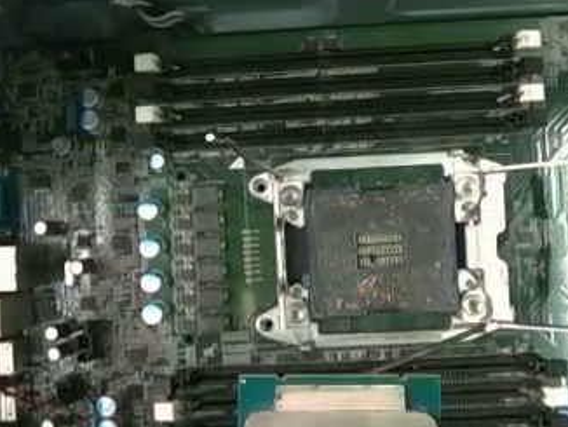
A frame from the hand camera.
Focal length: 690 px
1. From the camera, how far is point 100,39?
28.3 cm
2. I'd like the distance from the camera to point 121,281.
28.4 cm
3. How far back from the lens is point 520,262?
27.4 cm
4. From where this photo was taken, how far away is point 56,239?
28.6 cm
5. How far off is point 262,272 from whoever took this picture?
28.0 cm
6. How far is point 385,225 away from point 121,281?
11.0 cm
